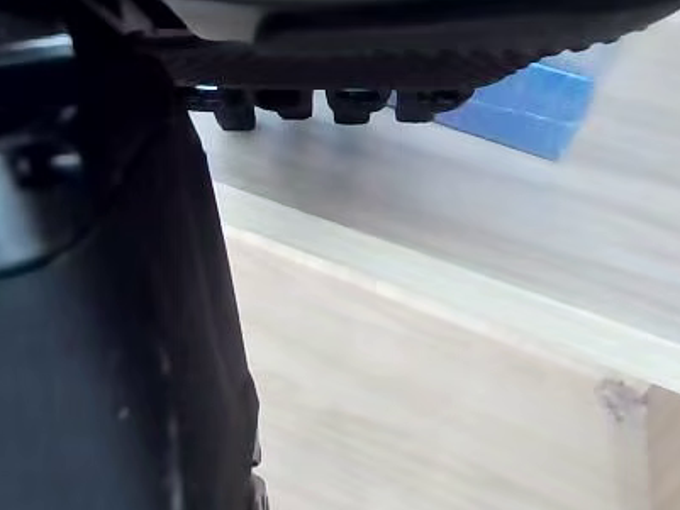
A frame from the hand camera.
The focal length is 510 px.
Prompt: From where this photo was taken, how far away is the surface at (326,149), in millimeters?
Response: 177

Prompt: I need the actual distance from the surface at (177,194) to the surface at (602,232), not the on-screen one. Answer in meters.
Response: 0.146

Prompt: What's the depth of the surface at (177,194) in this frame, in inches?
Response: 2.4

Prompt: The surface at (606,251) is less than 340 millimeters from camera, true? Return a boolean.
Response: True

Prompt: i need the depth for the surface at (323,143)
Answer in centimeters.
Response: 17.9

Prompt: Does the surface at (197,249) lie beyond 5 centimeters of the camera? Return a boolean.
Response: True

